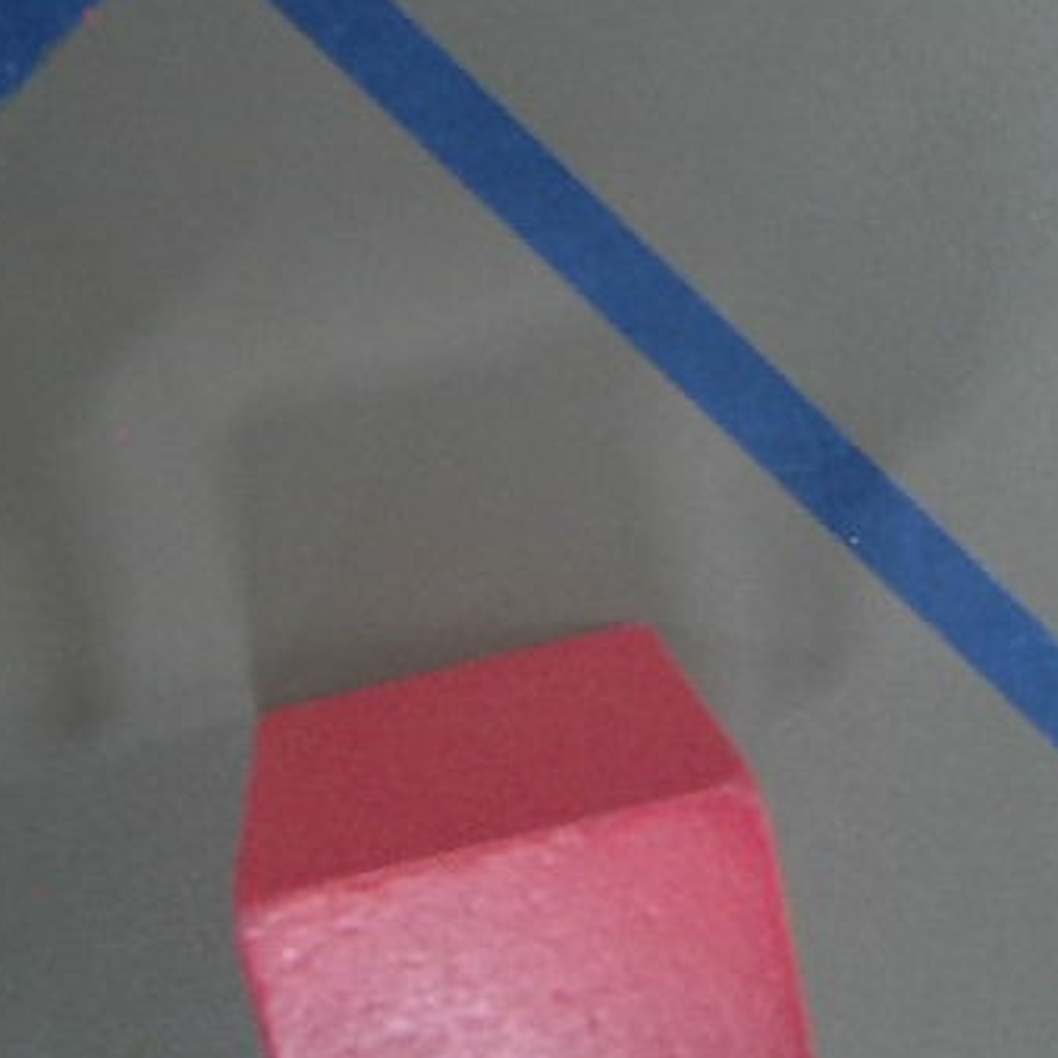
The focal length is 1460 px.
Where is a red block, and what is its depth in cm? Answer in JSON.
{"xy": [507, 855], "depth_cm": 13.7}
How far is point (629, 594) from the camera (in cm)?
18.3
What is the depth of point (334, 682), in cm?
18.2
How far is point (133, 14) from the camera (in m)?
0.171
